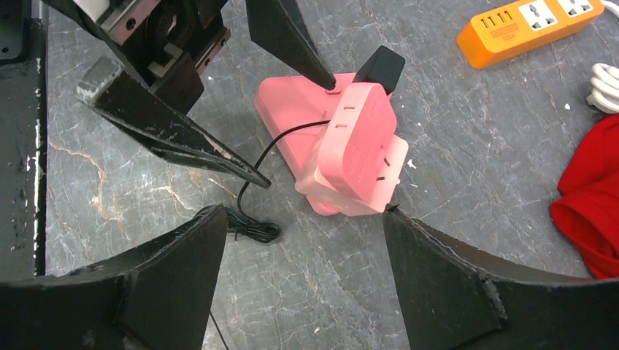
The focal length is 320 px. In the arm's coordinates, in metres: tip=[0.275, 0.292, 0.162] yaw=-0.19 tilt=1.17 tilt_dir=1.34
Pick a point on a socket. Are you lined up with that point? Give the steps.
Socket: pixel (538, 14)
Going straight down, the gripper lands at: (289, 238)
Offset right in the picture: about 0.268 m
Offset up in the picture: about 0.241 m
Picture right, in the arm's axes = (cos(yaw), sin(yaw)) = (cos(-0.19), sin(-0.19)) = (0.982, -0.189)
Picture up, in the arm's axes = (-sin(yaw), cos(yaw)) = (0.189, 0.982)
Move = offset right * picture right + offset up * picture up = 0.268 * (0.982, -0.189) + 0.241 * (0.189, 0.982) = (0.309, 0.186) m
Target = tip + move = (0.275, 0.292) + (0.309, 0.186) = (0.584, 0.478) m
Length of the move = sqrt(0.309^2 + 0.186^2) = 0.361 m
Lined up (within 0.02 m)? 0.361 >= 0.02, so no
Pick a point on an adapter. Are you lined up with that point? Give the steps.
Adapter: pixel (508, 30)
Going straight down, the gripper lands at: (289, 238)
Offset right in the picture: about 0.230 m
Offset up in the picture: about 0.218 m
Picture right, in the arm's axes = (cos(yaw), sin(yaw)) = (cos(-0.19), sin(-0.19)) = (0.982, -0.189)
Picture up, in the arm's axes = (-sin(yaw), cos(yaw)) = (0.189, 0.982)
Move = offset right * picture right + offset up * picture up = 0.230 * (0.982, -0.189) + 0.218 * (0.189, 0.982) = (0.267, 0.171) m
Target = tip + move = (0.275, 0.292) + (0.267, 0.171) = (0.542, 0.463) m
Length of the move = sqrt(0.267^2 + 0.171^2) = 0.317 m
Lined up (within 0.02 m)? 0.317 >= 0.02, so no
